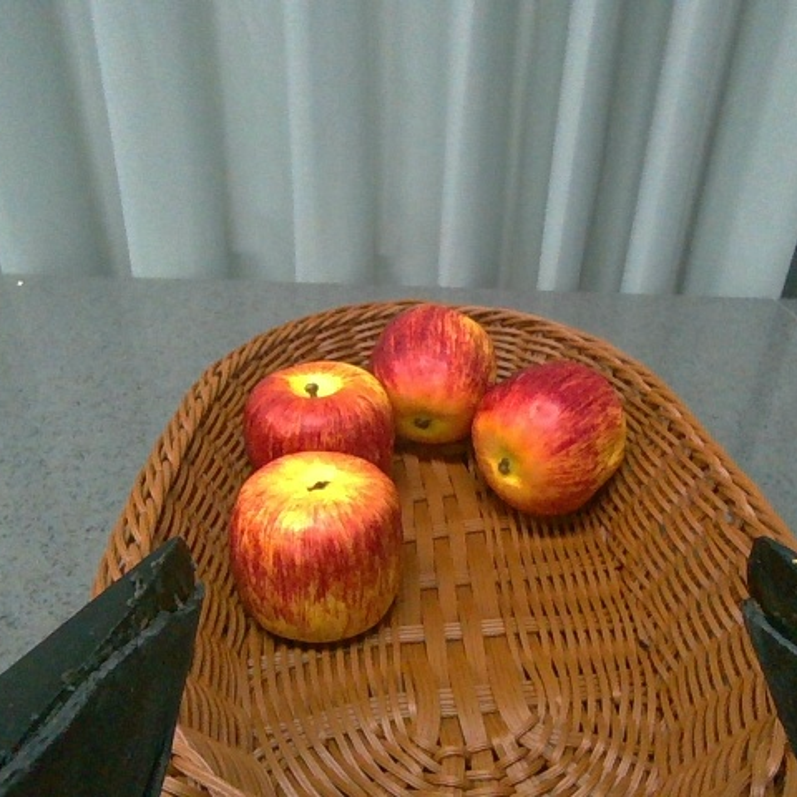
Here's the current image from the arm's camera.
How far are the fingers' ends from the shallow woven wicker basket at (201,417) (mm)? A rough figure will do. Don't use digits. Two hundred thirty-four millimetres
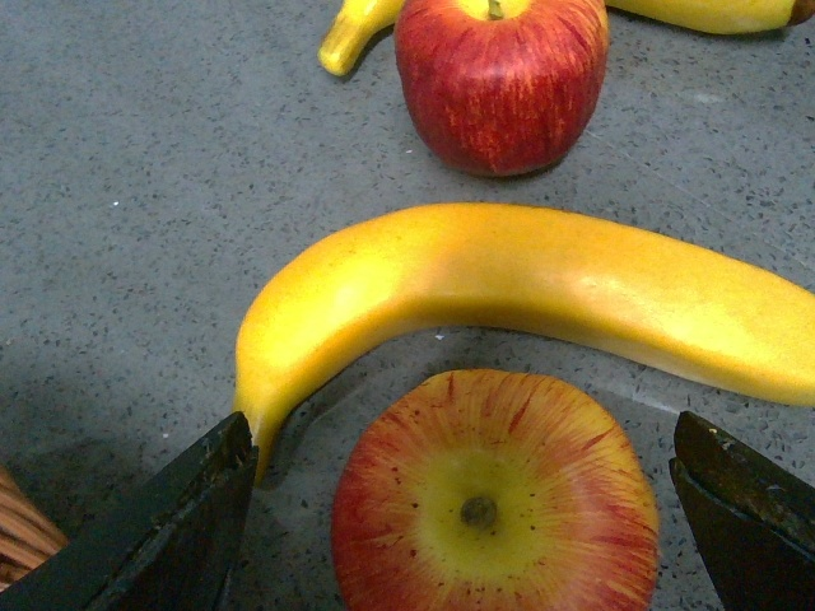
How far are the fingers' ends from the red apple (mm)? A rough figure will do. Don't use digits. Nineteen millimetres
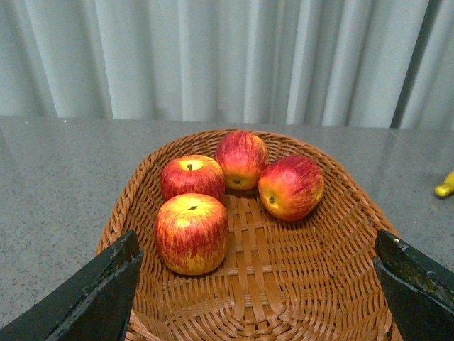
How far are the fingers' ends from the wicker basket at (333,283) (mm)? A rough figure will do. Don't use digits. One hundred ninety millimetres
